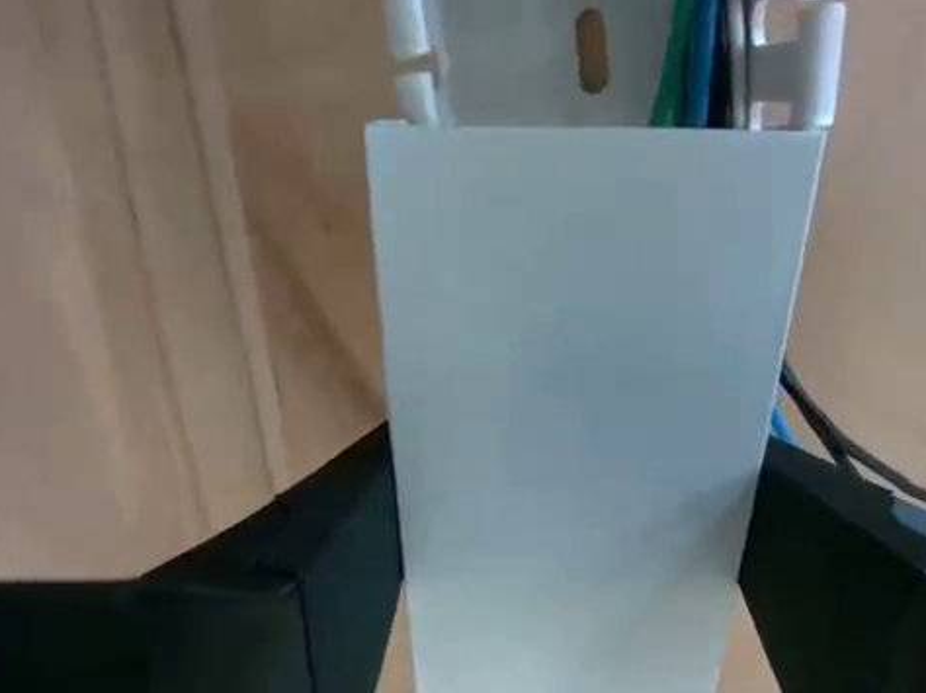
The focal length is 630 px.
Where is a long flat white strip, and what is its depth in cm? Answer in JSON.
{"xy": [579, 412], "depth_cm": 8.0}
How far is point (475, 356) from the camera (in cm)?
7.7
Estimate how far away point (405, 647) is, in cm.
16.2
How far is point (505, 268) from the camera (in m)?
0.073
